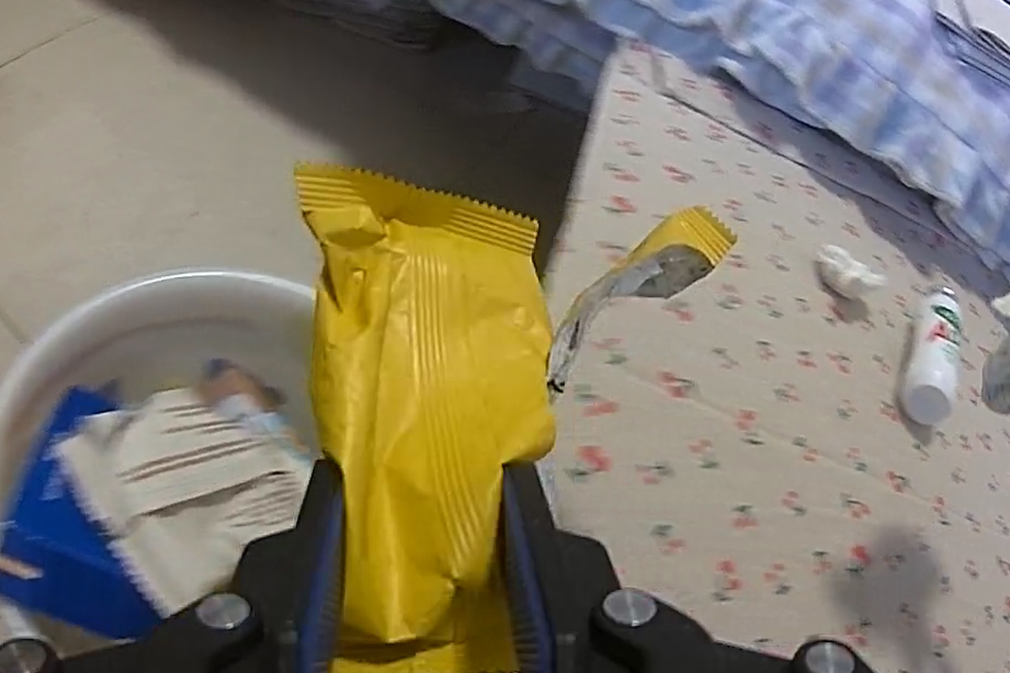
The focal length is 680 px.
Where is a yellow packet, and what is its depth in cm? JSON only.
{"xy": [429, 354], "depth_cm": 12.4}
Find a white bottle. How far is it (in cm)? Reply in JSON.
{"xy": [934, 354], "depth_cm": 30.9}
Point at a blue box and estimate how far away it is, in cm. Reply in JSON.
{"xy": [57, 567], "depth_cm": 17.4}
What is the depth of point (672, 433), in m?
0.27
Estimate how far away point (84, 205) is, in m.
0.65
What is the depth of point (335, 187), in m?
0.15
